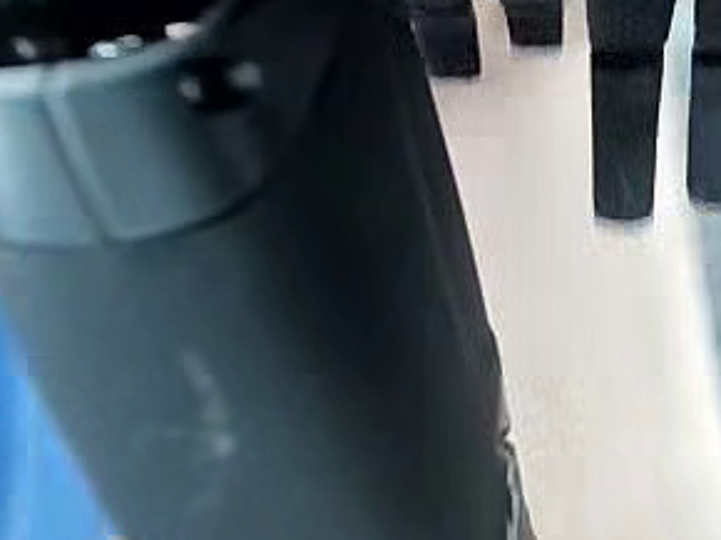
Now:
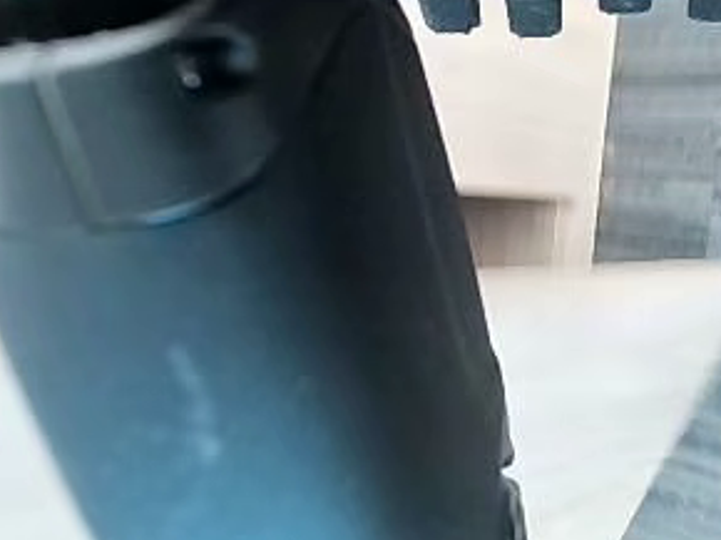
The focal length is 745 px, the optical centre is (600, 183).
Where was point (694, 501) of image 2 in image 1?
out of view
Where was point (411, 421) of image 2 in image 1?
on the gripper
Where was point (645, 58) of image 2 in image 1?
out of view
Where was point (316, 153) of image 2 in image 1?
on the gripper
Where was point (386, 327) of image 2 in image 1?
on the gripper
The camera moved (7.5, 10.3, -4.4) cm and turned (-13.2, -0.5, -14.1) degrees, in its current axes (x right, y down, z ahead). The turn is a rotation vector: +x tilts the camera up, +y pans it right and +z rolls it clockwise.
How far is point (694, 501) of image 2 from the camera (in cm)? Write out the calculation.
Same point in image 1: out of view, so can't triangulate
Estimated depth ≈ 63.8 cm
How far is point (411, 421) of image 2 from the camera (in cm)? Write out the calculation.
Same point in image 1: it moves with the camera, so can't triangulate
Estimated depth ≈ 6.2 cm
